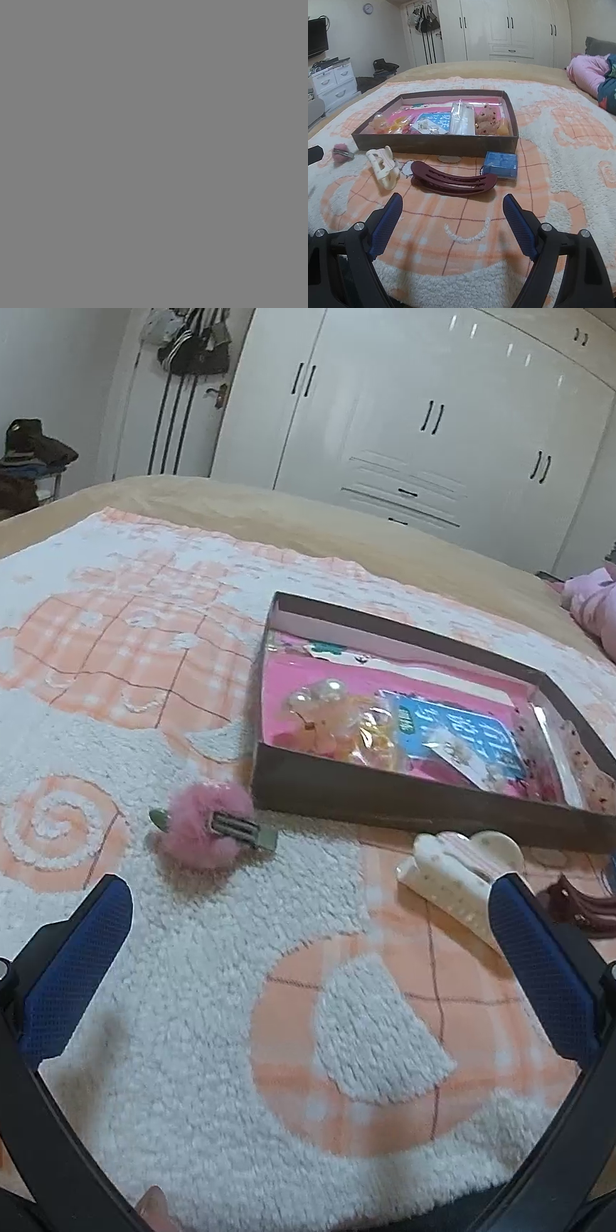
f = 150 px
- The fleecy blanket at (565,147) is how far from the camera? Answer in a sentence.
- It's about 0.226 m away.
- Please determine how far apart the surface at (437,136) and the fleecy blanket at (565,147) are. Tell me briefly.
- Straight line: 0.223 m.
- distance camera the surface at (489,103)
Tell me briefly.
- Looks like 0.387 m.
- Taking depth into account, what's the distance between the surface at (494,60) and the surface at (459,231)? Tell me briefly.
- Looks like 2.805 m.
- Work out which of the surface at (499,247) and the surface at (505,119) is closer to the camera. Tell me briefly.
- The surface at (499,247).
